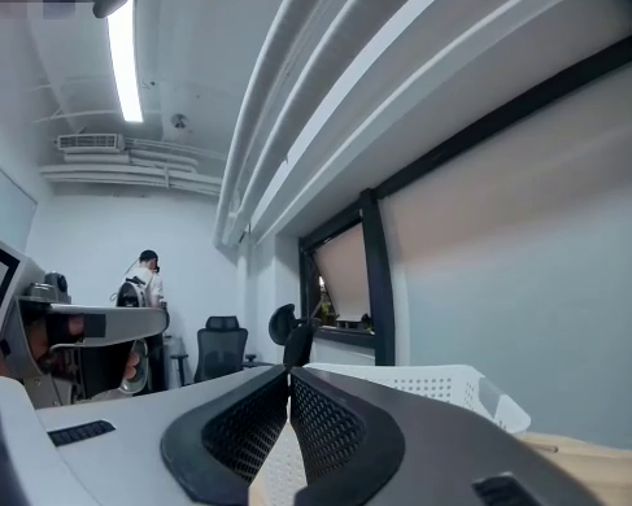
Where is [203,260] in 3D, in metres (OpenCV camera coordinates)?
(-1.524, 0.080, 2.395)

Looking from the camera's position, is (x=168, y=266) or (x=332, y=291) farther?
(x=168, y=266)

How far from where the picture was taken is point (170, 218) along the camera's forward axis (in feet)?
7.60

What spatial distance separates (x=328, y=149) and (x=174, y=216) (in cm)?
240.5

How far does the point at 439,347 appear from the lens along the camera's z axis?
0.80 metres

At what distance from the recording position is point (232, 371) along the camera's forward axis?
1.55 meters

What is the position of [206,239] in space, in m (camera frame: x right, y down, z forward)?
(-1.523, -0.212, 2.506)

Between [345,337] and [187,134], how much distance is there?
9.678ft

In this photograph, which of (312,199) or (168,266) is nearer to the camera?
(312,199)

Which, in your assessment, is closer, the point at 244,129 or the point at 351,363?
the point at 244,129

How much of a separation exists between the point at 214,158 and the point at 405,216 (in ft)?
8.51

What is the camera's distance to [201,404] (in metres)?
0.05

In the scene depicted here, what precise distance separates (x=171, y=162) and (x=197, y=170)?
36.7 cm

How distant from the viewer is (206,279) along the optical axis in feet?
7.69

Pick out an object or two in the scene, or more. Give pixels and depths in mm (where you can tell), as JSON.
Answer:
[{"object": "white basket", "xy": [431, 389], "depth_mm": 328}, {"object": "wooden table", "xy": [613, 465]}]

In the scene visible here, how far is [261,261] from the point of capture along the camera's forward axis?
2187mm

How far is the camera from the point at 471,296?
0.72m

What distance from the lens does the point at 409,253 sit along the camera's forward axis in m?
1.03
